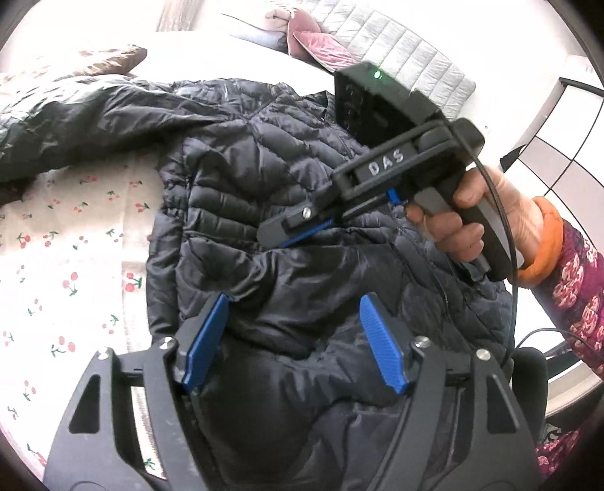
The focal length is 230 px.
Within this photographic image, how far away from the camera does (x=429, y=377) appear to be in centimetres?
5.4

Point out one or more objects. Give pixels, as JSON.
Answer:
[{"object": "cherry-print bed sheet", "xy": [76, 234]}]

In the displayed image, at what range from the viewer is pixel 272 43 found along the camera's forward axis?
1065 mm

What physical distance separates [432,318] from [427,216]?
0.366 ft

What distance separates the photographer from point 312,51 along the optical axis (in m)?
1.089

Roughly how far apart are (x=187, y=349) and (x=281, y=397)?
0.073 m

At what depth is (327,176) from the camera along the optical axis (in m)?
0.263

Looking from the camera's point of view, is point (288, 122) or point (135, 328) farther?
point (288, 122)

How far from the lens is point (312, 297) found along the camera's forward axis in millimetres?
157

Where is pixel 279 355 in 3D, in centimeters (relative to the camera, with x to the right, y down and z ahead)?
(-0.9, 7.5, 13.6)

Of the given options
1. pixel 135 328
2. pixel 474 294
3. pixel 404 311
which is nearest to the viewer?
pixel 135 328

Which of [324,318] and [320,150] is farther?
[320,150]

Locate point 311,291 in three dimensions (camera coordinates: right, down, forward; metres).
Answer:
(0.012, 0.036, 0.158)

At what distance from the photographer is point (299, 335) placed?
0.471ft

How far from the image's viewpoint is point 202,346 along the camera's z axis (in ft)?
0.259

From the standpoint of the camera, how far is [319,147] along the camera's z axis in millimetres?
301

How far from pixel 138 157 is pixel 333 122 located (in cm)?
36.0

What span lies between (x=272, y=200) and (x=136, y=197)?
124mm
